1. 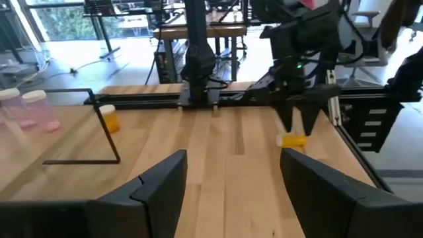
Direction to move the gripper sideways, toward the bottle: left.
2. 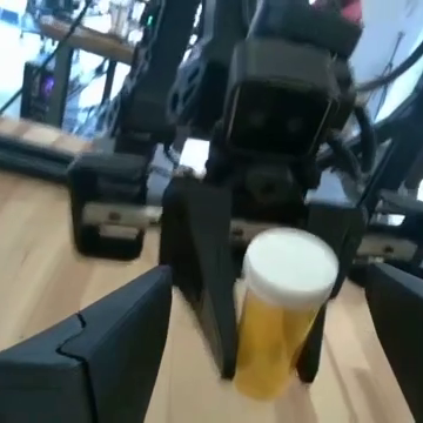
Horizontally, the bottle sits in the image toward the right.
